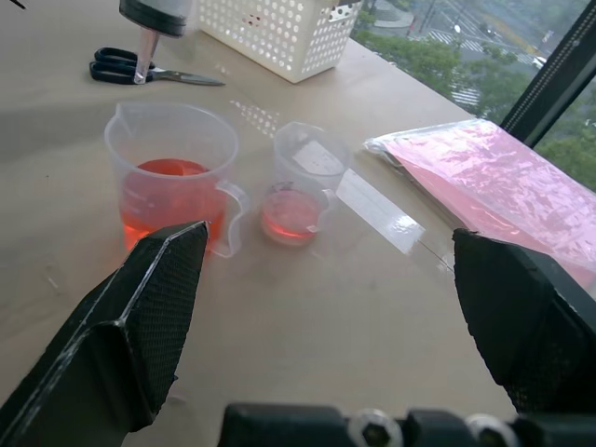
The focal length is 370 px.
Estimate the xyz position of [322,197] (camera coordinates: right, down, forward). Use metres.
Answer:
(0.026, -0.022, 0.334)

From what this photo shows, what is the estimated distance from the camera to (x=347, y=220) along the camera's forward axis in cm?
39.6

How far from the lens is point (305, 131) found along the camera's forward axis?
34.8 cm

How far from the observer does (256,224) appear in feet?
1.184

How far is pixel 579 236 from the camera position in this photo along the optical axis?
0.408 m

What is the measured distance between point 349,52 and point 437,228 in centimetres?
43.8

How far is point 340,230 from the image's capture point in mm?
383

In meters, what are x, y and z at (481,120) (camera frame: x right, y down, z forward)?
(0.313, -0.168, 0.607)

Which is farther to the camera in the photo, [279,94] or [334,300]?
[279,94]

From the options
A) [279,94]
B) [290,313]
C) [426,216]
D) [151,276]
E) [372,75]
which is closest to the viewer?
[151,276]

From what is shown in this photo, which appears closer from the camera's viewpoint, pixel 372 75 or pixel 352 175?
pixel 352 175

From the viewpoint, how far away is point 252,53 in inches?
22.79

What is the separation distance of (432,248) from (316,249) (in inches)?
5.14

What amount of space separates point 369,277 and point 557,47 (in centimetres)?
67.2

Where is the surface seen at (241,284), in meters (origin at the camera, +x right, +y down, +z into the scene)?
(-0.044, 0.053, 0.310)

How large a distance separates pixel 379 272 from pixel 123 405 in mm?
310

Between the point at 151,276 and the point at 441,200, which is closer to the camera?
the point at 151,276

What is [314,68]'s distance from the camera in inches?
22.66

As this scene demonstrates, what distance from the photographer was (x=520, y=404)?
0.231 ft

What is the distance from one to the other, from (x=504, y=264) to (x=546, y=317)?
0.048ft

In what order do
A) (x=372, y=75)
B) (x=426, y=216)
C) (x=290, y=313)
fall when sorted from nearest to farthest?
(x=290, y=313) < (x=426, y=216) < (x=372, y=75)

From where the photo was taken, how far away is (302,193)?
0.331 meters
